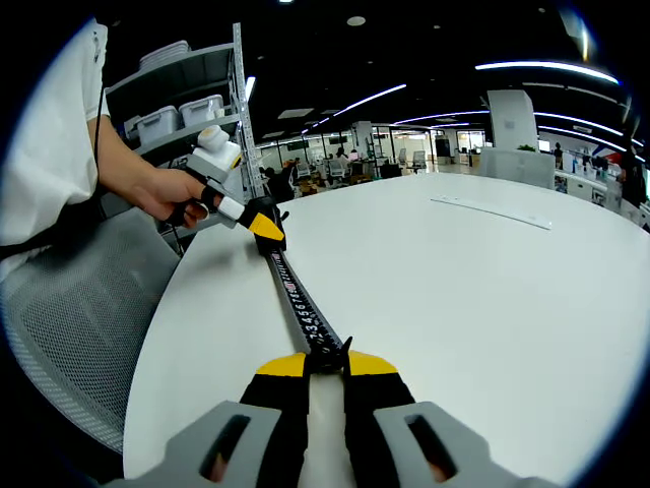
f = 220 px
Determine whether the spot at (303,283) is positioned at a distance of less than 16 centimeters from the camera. nope
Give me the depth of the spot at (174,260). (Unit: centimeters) 38.3 centimeters
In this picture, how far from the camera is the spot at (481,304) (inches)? 5.6 inches
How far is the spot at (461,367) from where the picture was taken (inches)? 3.9 inches
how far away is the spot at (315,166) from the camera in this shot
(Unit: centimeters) 546.2 centimeters
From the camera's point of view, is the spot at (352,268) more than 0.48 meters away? nope
